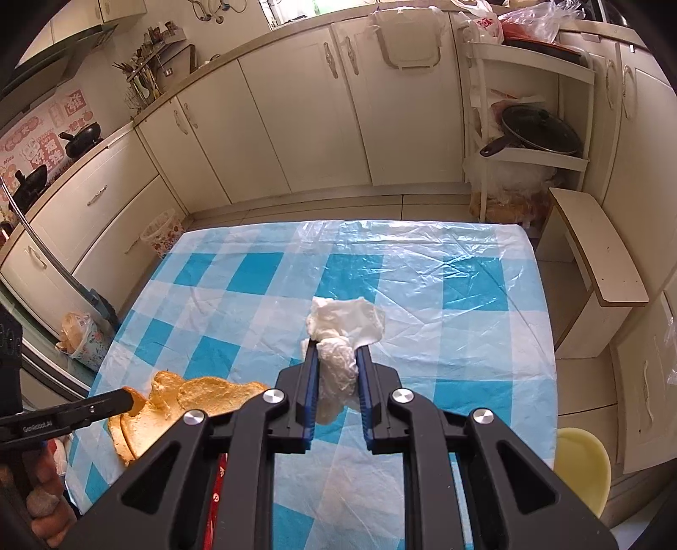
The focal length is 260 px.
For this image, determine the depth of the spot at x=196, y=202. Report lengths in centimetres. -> 125.0 centimeters
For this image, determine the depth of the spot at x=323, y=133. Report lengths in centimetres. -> 84.0 centimeters
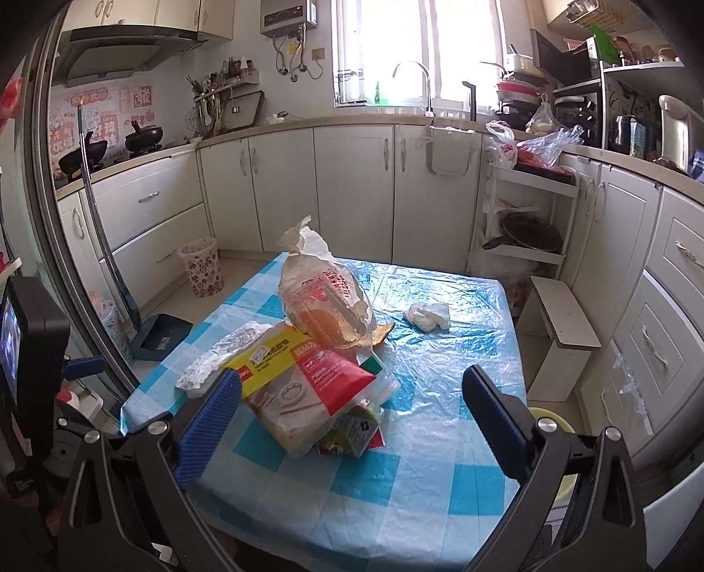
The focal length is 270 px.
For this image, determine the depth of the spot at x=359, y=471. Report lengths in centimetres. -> 21.7 centimeters
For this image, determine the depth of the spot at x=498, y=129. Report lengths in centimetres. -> 75.2 centimeters
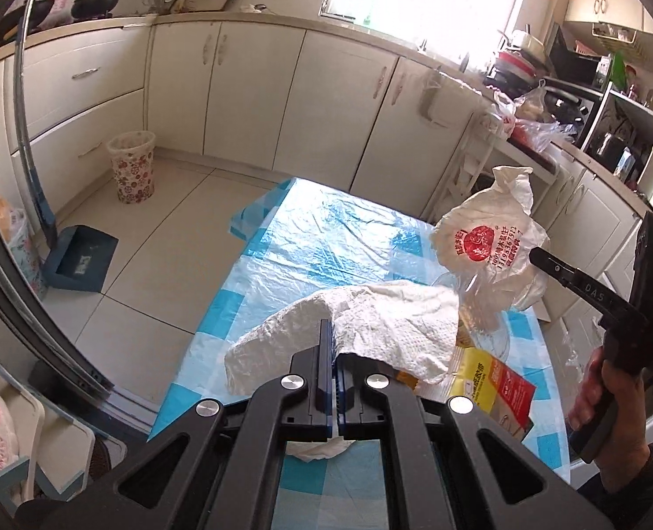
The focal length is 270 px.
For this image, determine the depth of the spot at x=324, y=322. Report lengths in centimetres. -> 11.7 centimeters
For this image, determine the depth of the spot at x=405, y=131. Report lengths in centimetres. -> 96.5 centimeters
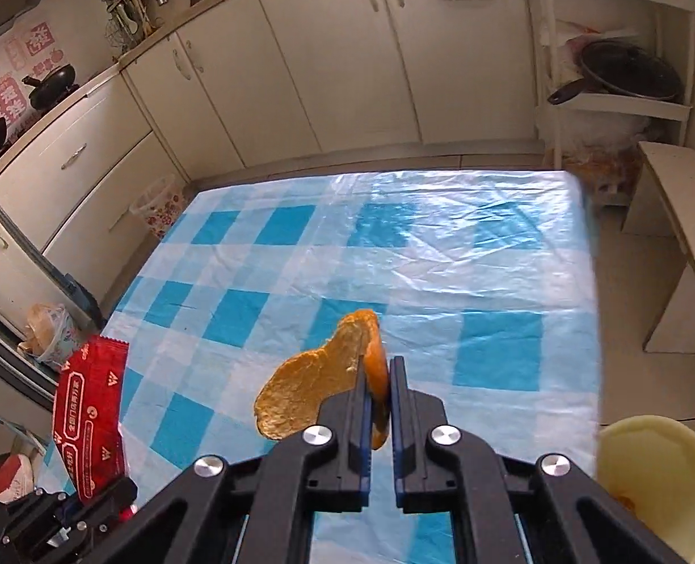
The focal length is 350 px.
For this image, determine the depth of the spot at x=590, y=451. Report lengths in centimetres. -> 13.6 centimeters
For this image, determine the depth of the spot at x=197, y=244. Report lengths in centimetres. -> 39.7 centimeters
